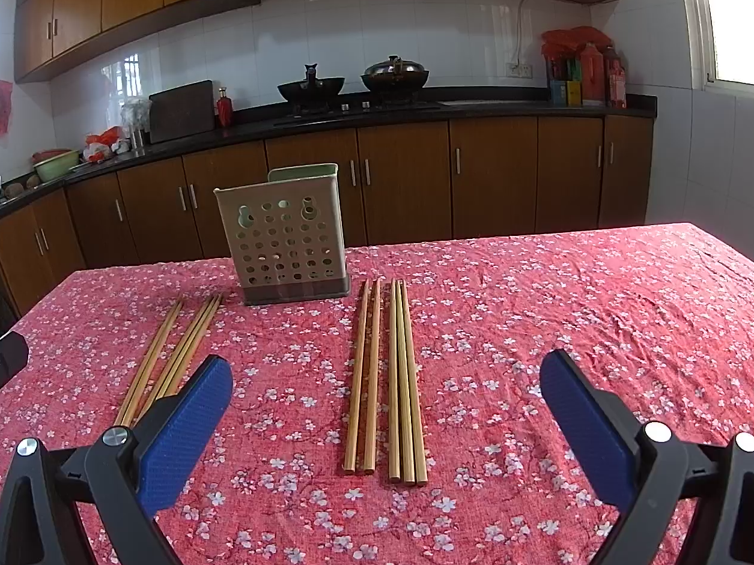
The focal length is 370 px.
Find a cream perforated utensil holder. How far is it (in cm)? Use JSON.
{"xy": [282, 226], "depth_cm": 38.0}
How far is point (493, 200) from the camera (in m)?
1.594
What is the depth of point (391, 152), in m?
1.468
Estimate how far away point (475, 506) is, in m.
0.180
